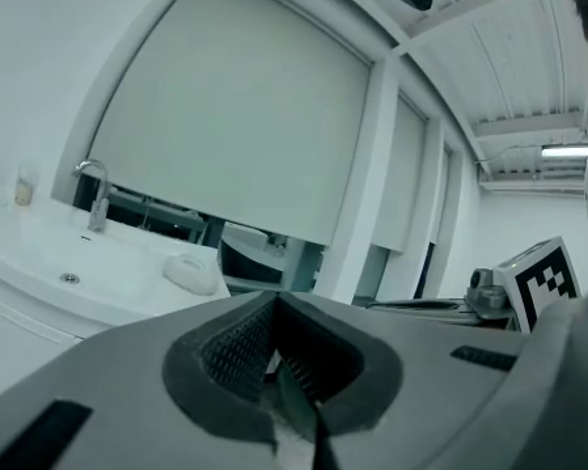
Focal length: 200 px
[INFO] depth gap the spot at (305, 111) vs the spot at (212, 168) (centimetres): 12.1
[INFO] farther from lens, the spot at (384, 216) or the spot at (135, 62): spot at (384, 216)
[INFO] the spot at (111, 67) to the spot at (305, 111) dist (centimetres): 86.4
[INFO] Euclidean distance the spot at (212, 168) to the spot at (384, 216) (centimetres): 114.9
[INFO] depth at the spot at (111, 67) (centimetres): 37.2
